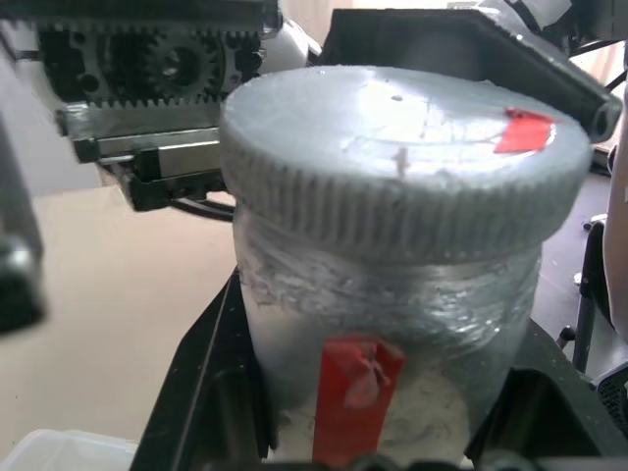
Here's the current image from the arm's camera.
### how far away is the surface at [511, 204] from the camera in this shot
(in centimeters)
4.9 cm

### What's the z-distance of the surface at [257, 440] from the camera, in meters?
0.065 m

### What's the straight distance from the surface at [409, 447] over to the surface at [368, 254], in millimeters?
34 mm

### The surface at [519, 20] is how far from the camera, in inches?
8.5 in

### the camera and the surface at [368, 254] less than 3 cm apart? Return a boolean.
false

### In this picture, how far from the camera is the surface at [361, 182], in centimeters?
4.9 cm

